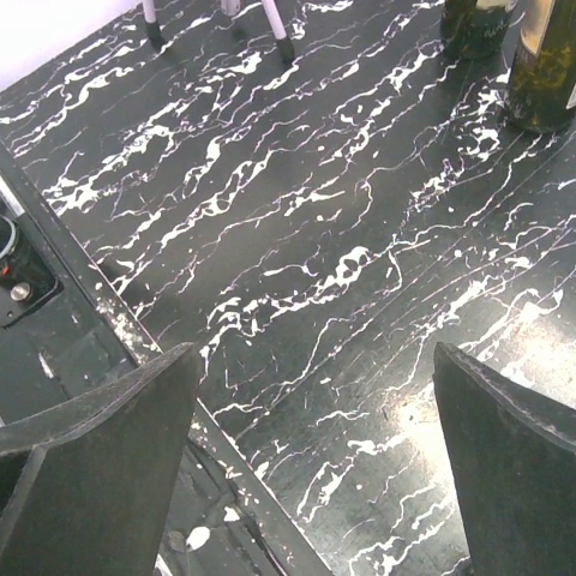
The sideways correction needed to align the end effector with the bottle at (568, 35) is 20.1 cm right.
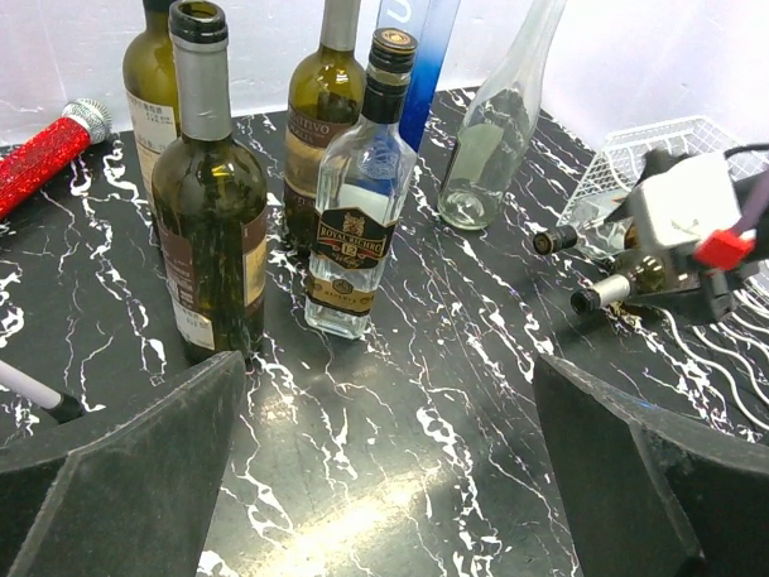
The sideways correction needed to align the end effector with the wine bottle at (326, 86) is 5.7 cm left.
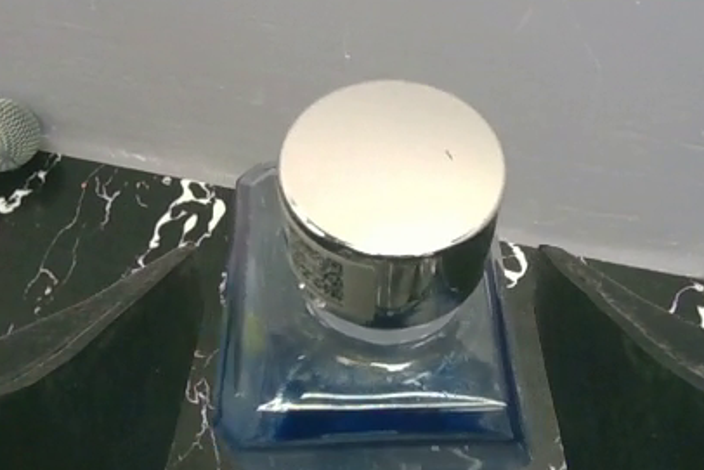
The sideways correction needed to align the end effector with the bottle at (370, 420) is 0.1 cm right.
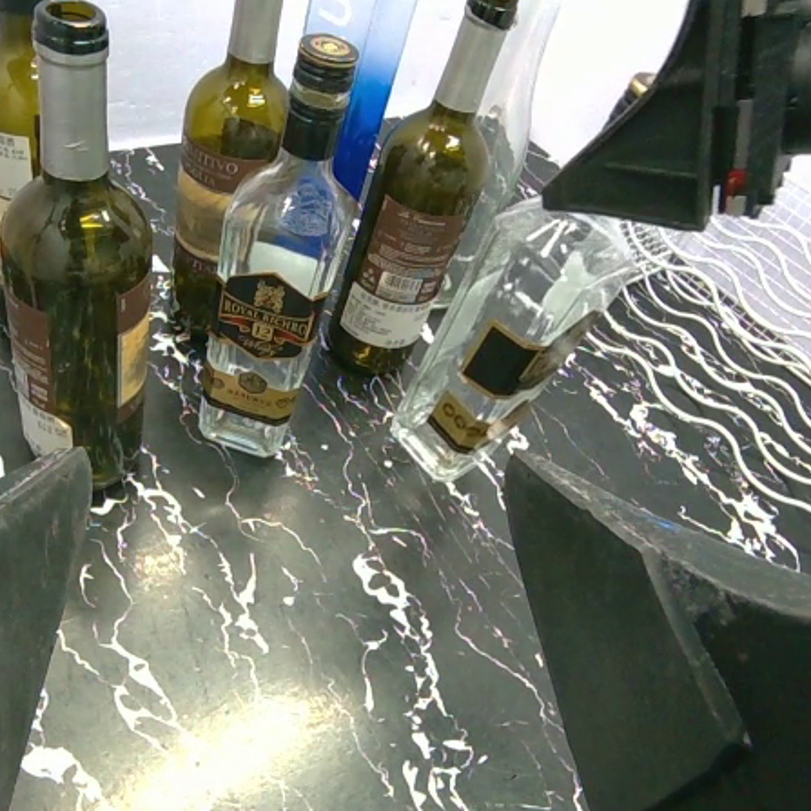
The sideways correction needed to align the end effector with the wine bottle at (434, 158) is 8.3 cm right.
